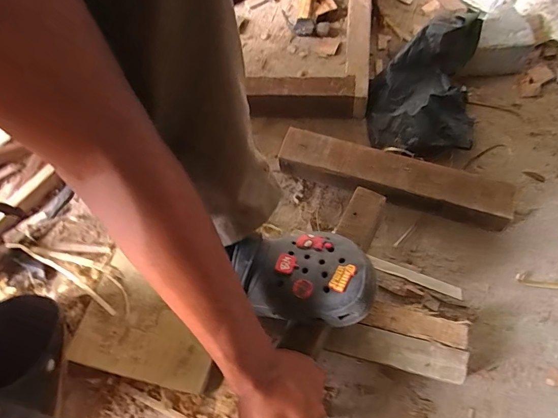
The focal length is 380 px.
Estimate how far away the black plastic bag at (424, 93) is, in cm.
61.9
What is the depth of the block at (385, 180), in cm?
60.9
